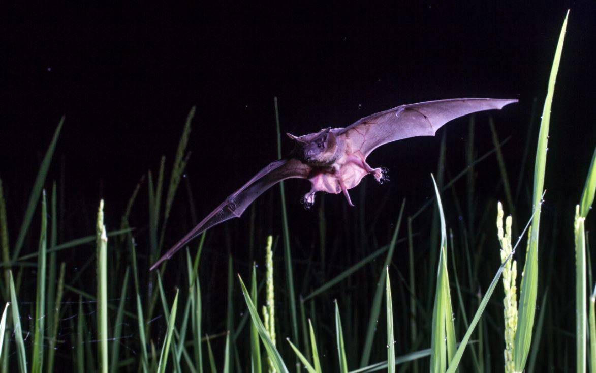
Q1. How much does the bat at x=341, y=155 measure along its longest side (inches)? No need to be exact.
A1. roughly 12 inches

